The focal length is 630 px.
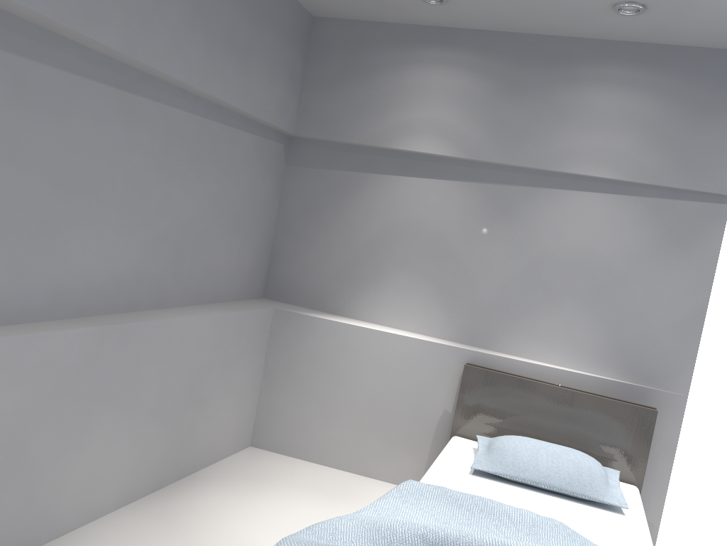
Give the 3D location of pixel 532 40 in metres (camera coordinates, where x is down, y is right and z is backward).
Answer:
(-1.33, 0.97, -3.61)

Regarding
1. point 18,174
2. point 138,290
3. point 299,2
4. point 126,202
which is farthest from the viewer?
point 299,2

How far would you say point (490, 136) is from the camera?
12.1 ft

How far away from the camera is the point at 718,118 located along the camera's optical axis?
131 inches

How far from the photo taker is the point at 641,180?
3.45 meters

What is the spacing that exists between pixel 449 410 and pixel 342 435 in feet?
2.22

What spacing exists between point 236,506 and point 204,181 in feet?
5.55

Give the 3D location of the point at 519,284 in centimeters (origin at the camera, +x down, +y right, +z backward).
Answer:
(7, 92, -372)

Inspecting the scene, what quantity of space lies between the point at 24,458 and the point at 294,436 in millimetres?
1797

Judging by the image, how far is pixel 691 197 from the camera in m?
3.42

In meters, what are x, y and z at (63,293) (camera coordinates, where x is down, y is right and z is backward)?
(0.08, -1.24, -2.59)

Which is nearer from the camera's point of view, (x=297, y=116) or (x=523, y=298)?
(x=523, y=298)

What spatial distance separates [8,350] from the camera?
2234 millimetres

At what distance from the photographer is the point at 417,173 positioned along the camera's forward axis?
391 cm

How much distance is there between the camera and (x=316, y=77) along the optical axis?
13.1 ft

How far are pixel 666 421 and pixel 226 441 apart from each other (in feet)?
8.19

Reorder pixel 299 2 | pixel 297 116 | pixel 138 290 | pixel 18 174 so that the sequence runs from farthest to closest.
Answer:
pixel 297 116
pixel 299 2
pixel 138 290
pixel 18 174

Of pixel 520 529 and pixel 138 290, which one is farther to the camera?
pixel 138 290

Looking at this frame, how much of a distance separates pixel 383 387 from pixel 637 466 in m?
1.45

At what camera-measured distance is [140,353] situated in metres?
2.88

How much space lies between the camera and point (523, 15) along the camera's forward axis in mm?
3355

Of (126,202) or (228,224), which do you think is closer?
(126,202)

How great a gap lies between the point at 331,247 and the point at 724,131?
2324 mm
